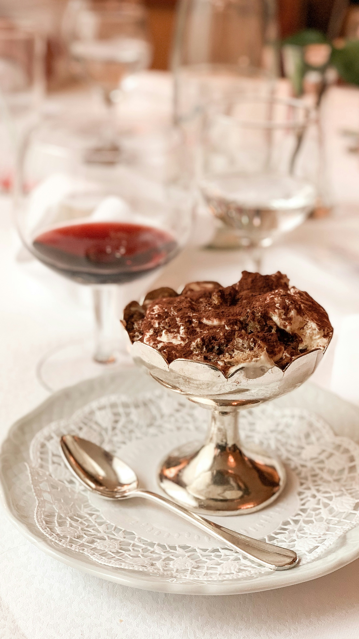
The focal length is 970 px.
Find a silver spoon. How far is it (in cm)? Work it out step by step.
Pixel: (127, 487)
Edges: (62, 448), (292, 567)
Apparent span = √((292 - 62)² + (567 - 448)²) = 259 px
Physical span ≈ 12.3 cm
Depth = focal length × physical span / apparent span = 970 × 12.3 / 259 = 46.1 cm
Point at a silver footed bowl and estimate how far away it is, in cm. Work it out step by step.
Pixel: (222, 449)
Edges: (218, 514), (239, 365)
Apparent span = √((239 - 218)² + (514 - 365)²) = 150 px
Physical span ≈ 7.1 cm
Depth = focal length × physical span / apparent span = 970 × 7.1 / 150 = 45.9 cm
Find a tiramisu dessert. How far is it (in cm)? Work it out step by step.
Pixel: (230, 322)
Edges: (122, 322), (329, 322)
Apparent span = 329 - 122 = 207 px
Physical span ≈ 9.3 cm
Depth = focal length × physical span / apparent span = 970 × 9.3 / 207 = 43.6 cm
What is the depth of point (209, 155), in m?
0.679
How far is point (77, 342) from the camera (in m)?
0.635
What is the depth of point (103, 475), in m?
0.467
